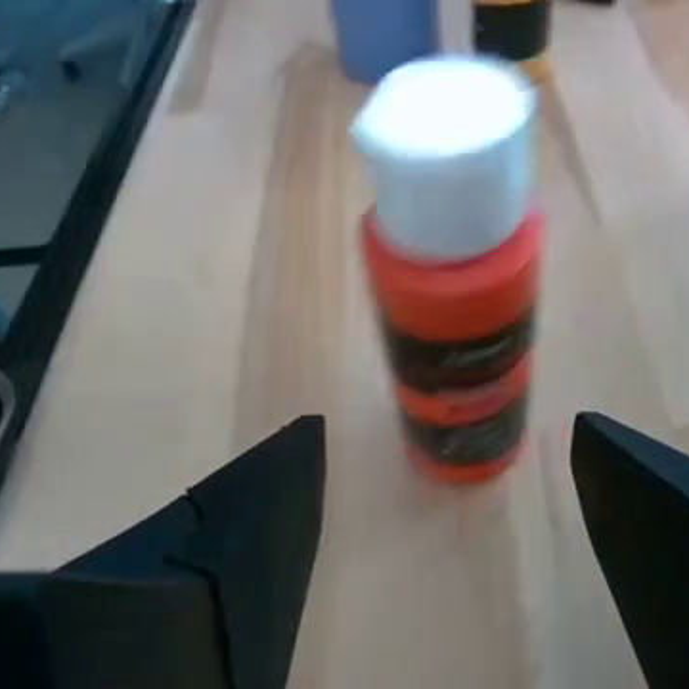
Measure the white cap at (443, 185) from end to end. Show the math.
Actual size ~ 3.3 cm
Edges: (443, 56), (443, 259)
Size in pixels = 259 - 56 = 203 px
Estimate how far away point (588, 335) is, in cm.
18.7
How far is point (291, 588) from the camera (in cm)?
8.4
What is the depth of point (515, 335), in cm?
11.9
